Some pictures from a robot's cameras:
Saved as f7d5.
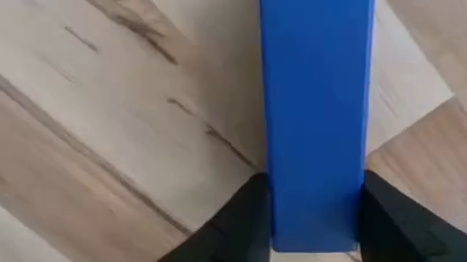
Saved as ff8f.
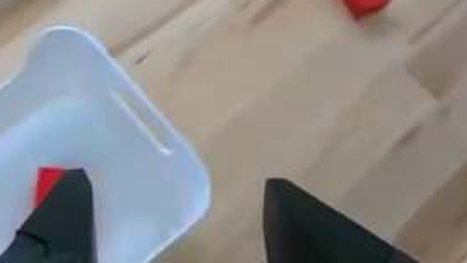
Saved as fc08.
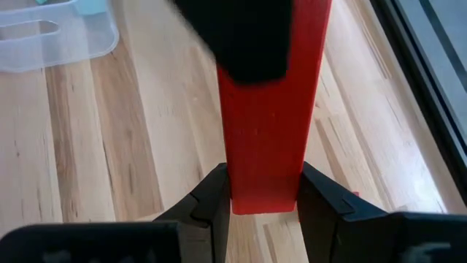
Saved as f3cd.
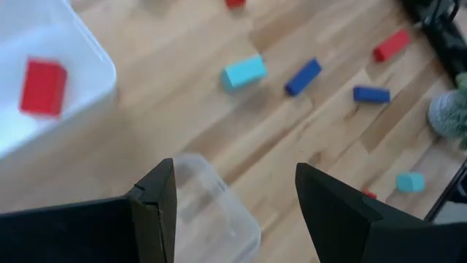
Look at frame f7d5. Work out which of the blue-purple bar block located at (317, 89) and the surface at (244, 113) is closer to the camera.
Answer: The blue-purple bar block located at (317, 89).
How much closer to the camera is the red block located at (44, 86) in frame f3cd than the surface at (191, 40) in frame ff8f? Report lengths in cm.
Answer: 15.2cm.
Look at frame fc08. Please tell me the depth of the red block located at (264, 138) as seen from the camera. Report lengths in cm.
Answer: 7.9cm.
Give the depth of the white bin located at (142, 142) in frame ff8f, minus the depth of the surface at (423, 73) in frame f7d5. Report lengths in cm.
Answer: 28.1cm.
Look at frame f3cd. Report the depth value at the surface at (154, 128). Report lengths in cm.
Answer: 31.8cm.
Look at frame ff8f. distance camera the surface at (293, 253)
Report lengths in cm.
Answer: 8.8cm.
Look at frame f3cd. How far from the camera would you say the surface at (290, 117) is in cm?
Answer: 38.7cm.
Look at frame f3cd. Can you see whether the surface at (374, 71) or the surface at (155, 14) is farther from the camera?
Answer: The surface at (374, 71).
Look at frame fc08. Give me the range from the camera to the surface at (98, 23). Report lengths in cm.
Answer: 26.5cm.
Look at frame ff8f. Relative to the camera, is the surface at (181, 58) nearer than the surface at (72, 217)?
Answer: No.
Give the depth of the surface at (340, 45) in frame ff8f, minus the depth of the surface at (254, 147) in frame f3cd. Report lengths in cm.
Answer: 7.2cm.
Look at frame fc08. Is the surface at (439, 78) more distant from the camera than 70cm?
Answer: No.
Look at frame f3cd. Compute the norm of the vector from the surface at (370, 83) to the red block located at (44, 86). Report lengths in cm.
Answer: 50.9cm.
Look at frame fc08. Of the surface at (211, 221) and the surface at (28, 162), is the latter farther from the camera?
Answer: Yes.
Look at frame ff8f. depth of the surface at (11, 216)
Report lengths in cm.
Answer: 34.0cm.
